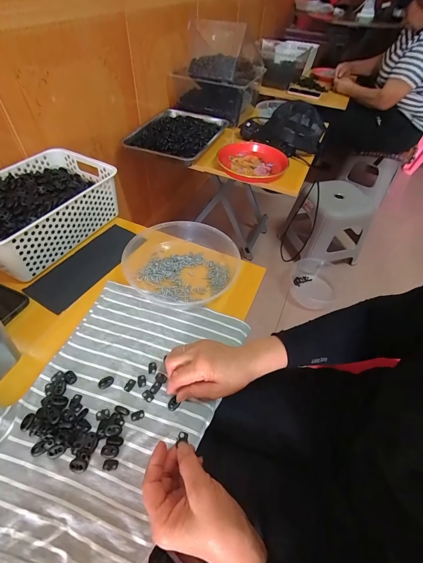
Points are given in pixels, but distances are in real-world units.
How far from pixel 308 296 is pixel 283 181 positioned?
540mm

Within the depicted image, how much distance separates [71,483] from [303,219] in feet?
4.53

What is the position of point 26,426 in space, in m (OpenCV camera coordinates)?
(-0.249, 0.195, 0.366)

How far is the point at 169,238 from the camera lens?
25.22 inches

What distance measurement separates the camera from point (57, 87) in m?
0.68

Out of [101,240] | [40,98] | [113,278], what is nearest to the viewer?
[113,278]

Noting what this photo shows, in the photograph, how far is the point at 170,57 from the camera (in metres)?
1.15

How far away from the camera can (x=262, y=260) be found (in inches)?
60.33

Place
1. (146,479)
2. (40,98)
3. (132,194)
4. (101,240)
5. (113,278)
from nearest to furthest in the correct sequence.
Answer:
(146,479) < (113,278) < (40,98) < (101,240) < (132,194)

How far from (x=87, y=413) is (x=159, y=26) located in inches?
51.54

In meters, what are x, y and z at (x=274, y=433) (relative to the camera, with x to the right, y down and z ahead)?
(0.104, 0.254, 0.454)

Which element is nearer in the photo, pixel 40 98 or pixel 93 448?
pixel 93 448

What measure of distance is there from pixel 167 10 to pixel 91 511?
1370mm

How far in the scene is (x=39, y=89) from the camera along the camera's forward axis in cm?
62.4

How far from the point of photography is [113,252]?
0.83 metres

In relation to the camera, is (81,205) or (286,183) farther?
(286,183)

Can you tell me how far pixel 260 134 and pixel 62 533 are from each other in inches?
43.70

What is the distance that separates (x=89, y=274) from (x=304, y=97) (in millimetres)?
1505

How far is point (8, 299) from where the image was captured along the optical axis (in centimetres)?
60.2

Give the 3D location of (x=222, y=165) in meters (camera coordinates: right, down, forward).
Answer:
(0.033, -0.354, 0.830)

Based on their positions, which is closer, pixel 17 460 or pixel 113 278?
pixel 17 460

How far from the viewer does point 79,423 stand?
37.4cm

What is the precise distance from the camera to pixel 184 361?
37.9 centimetres
